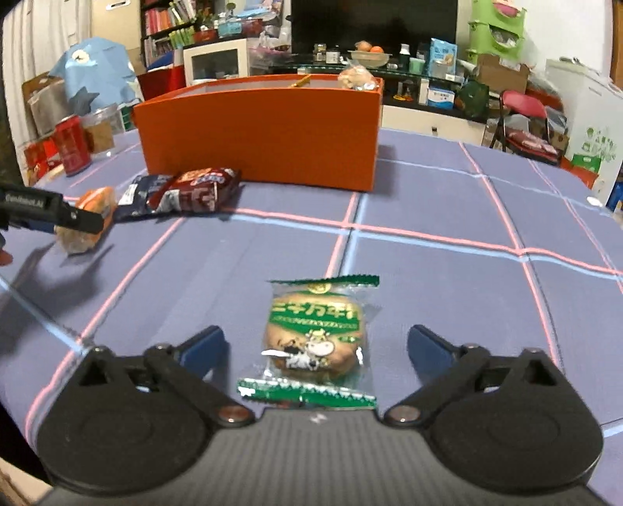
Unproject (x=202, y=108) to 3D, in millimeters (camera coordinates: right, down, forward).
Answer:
(-121, -153, 251)

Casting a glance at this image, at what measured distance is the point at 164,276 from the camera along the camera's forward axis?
192 mm

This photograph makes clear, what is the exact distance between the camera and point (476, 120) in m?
1.24

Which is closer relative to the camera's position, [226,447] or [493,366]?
[226,447]

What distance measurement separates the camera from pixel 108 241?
0.22 m

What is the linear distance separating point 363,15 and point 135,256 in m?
1.79

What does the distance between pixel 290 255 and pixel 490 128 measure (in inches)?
59.78

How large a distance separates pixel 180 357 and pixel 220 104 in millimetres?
249

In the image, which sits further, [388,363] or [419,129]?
[419,129]

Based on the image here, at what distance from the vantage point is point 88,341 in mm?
142

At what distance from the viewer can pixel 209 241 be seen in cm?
22.3

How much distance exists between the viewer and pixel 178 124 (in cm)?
26.7

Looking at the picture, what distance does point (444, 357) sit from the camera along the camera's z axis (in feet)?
0.32

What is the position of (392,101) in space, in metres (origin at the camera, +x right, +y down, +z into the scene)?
(0.378, -0.831, 1.345)

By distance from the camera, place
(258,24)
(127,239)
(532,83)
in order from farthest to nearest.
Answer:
(258,24), (532,83), (127,239)

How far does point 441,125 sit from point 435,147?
1.14 metres

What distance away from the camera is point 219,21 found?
51.28 inches

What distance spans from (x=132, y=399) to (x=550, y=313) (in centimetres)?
24.3

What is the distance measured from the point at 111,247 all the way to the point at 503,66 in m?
1.81

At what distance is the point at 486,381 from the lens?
0.08 metres

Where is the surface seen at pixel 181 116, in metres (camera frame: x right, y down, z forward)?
(-0.151, -0.153, 0.260)

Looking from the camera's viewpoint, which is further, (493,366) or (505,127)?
(505,127)

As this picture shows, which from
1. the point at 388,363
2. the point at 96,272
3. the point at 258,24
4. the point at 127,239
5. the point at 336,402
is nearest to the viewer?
the point at 336,402
